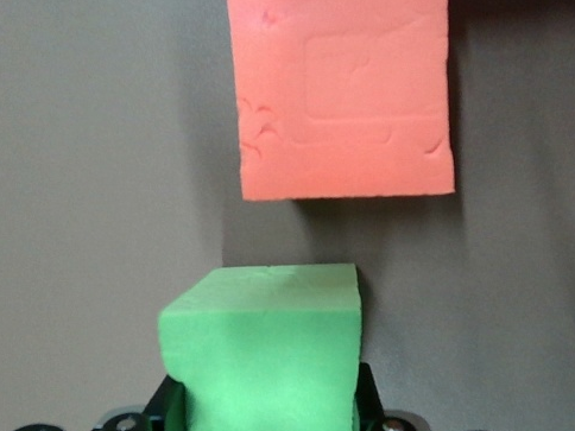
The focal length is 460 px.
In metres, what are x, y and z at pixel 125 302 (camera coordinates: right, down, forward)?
(-0.074, 0.040, 0.211)

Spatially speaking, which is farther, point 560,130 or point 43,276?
point 43,276

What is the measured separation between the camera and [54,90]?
20.2 cm

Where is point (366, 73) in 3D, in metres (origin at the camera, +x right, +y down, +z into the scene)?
(0.021, -0.038, 0.123)

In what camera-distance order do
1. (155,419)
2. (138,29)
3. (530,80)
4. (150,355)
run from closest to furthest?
(155,419) → (530,80) → (138,29) → (150,355)

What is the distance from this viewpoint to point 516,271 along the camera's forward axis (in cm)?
17.6

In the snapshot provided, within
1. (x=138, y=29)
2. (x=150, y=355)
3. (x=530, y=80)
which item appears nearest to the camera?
(x=530, y=80)

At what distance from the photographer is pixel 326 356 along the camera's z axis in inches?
4.95

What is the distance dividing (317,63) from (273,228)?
8.2 centimetres

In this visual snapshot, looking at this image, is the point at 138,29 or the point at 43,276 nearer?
the point at 138,29

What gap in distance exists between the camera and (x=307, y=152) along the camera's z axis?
128 mm

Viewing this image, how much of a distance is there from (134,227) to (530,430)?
0.616ft

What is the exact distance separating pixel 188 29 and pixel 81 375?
0.547 feet

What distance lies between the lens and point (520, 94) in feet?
0.547

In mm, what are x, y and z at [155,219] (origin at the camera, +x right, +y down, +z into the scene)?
(-57, 2, 201)

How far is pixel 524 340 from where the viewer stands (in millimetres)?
178

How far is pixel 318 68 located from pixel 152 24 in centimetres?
9.7

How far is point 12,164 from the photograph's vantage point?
21.1cm

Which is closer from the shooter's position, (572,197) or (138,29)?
(572,197)

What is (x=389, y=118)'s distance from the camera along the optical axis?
12.4cm

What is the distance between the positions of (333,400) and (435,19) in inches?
4.17

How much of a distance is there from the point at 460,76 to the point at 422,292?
85 mm

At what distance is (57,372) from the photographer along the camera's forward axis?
224mm
